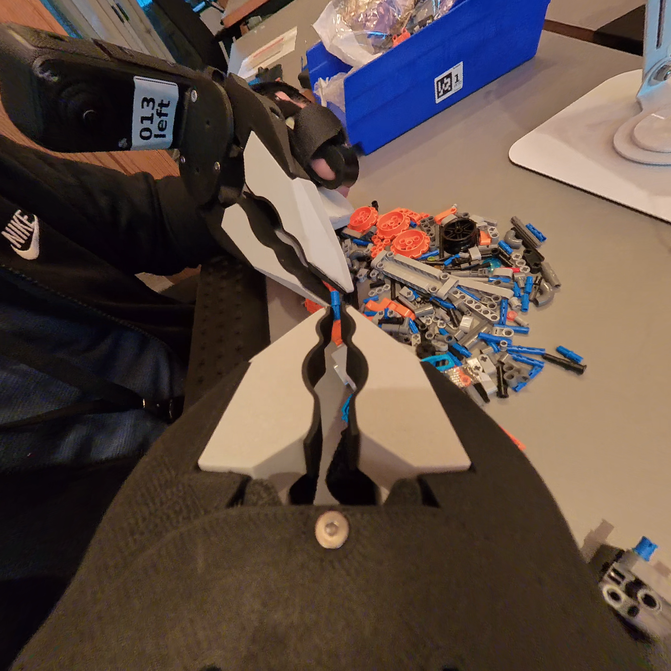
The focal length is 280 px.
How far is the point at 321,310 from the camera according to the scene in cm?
12.4

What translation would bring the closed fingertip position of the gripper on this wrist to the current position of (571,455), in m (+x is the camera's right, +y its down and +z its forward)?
(0.144, 0.089, 0.021)

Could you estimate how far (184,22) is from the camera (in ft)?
4.958

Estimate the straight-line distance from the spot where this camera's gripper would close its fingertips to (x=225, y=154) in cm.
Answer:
11.6

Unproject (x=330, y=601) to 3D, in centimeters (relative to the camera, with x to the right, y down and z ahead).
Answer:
(-0.1, 3.9, 4.2)

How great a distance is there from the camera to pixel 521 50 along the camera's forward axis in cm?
38.3

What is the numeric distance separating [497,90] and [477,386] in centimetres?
43.6

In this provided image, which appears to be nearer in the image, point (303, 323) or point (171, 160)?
point (303, 323)

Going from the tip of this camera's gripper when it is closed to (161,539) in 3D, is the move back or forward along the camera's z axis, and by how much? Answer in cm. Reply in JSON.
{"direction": "back", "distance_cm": 10.1}

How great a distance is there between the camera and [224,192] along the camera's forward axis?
184 millimetres

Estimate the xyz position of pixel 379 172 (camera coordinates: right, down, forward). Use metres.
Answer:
(0.062, -0.231, 0.399)

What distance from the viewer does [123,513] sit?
0.180 ft

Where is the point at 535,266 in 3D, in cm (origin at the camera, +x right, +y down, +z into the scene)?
(17.0, -5.9, 23.8)

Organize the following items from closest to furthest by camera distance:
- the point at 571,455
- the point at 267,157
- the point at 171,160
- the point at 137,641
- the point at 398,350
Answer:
the point at 137,641 → the point at 398,350 → the point at 267,157 → the point at 571,455 → the point at 171,160

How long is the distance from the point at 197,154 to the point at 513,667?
9.66 inches

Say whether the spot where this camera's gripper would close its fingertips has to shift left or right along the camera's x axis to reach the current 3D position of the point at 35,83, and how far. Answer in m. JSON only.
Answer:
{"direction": "left", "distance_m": 0.126}

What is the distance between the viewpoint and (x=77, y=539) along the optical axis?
20.6cm

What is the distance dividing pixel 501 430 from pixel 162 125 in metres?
0.240

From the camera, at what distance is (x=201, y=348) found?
1.056 feet

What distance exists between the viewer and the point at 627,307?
0.201m

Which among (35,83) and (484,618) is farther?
(35,83)

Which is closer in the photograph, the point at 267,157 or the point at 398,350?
the point at 398,350

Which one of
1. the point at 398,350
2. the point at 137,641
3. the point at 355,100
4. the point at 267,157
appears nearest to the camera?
the point at 137,641

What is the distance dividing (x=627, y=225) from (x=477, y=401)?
0.644 ft

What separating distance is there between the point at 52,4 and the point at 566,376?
557.2 cm

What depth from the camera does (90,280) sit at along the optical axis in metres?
0.306

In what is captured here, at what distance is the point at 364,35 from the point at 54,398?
62.9cm
